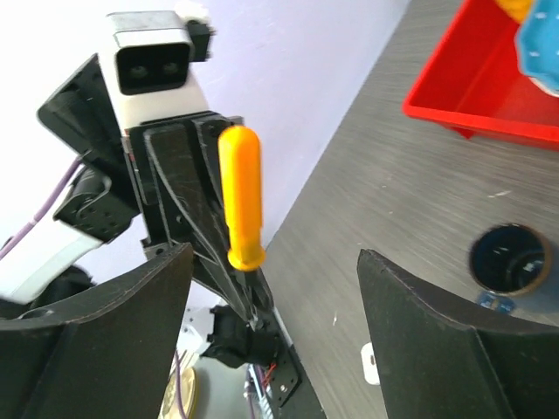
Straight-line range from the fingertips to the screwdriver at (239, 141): 0.049 metres.
